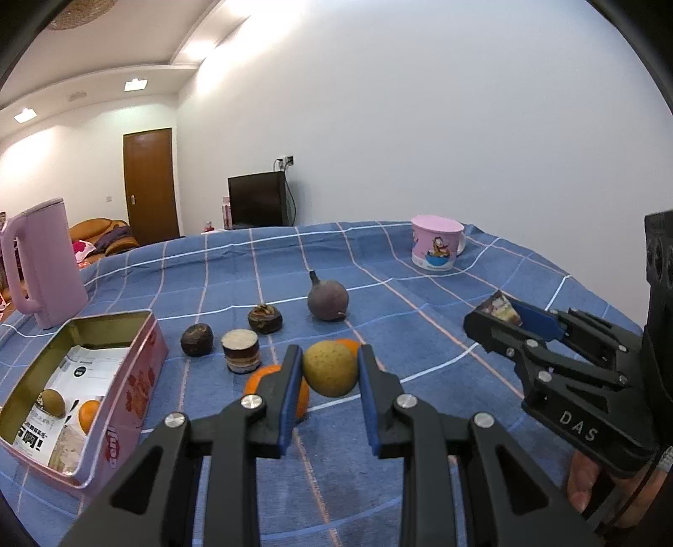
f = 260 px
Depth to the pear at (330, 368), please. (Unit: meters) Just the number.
0.106

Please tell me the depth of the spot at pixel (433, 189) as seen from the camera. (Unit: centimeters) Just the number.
105.0

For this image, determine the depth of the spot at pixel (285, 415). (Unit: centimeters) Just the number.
7.5

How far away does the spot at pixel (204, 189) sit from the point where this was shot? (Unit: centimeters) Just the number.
282.0

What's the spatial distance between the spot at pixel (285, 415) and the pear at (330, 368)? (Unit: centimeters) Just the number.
3.5

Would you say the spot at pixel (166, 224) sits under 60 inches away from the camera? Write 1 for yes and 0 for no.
0

